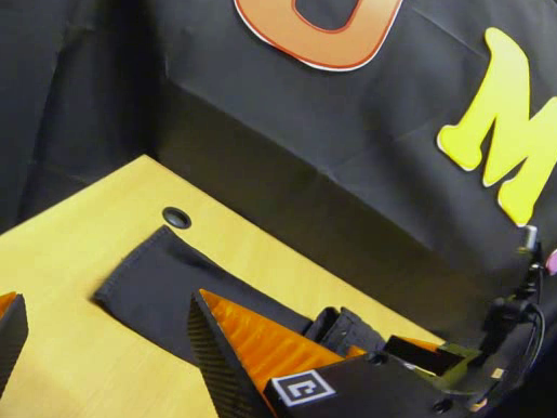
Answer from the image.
Prompt: If you measured straight from the surface at (x=145, y=110) to the surface at (x=115, y=305) with a ruler, what would you get?
Response: around 17.6 in

Prompt: Which is closer to the camera if you compare the surface at (x=110, y=86) and the surface at (x=115, y=305)?
Response: the surface at (x=115, y=305)

Prompt: How far back from the lens is the surface at (x=145, y=110)?
Response: around 23.8 in

Prompt: Please estimate how far the surface at (x=283, y=129) lies from the surface at (x=410, y=164).
Response: around 9.9 in

Prompt: what depth is the surface at (x=315, y=303) at
Response: around 24.3 in

Prompt: How far away from the viewer does the surface at (x=228, y=116) sit?
Response: around 23.2 in

